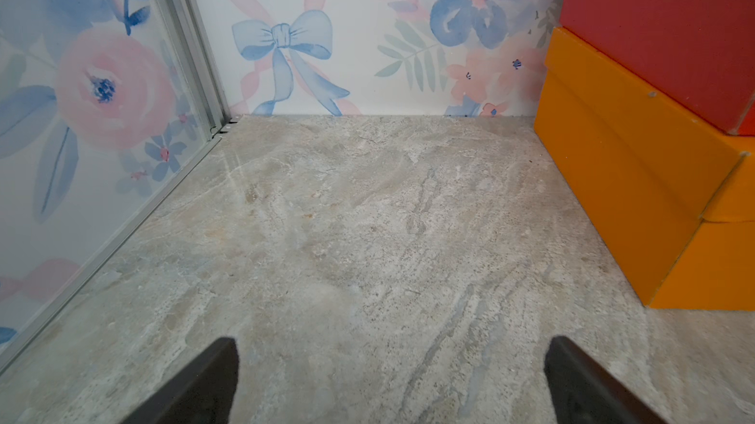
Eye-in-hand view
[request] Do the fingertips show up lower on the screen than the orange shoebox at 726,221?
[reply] Yes.
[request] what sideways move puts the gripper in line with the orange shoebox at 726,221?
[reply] Looks like 17.9 cm right.
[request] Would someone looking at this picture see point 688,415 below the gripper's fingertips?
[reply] Yes.
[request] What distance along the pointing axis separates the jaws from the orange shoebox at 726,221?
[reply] Roughly 8.0 cm.
